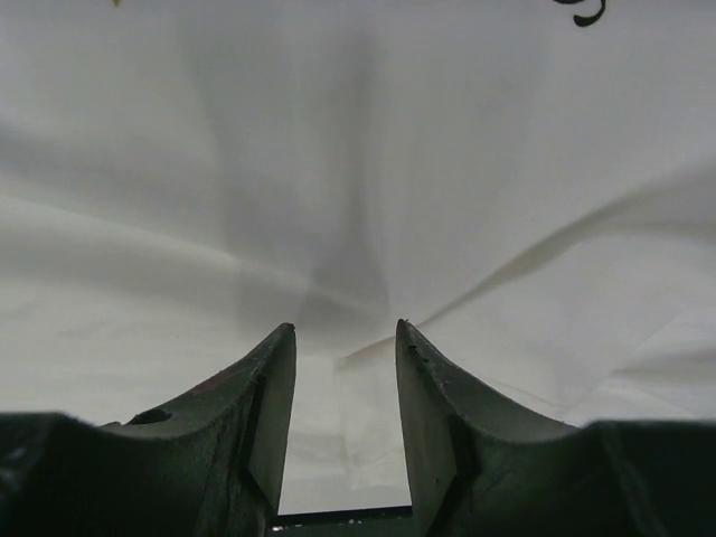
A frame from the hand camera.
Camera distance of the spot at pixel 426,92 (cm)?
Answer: 13.2 cm.
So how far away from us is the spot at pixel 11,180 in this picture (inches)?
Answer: I'd estimate 5.4 in.
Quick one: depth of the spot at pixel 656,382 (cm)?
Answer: The spot at pixel 656,382 sits about 22.4 cm away.
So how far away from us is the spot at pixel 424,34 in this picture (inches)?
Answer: It's roughly 4.9 in from the lens.
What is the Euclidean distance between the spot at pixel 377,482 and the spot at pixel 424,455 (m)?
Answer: Straight line: 0.185 m.
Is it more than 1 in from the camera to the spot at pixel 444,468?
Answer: yep
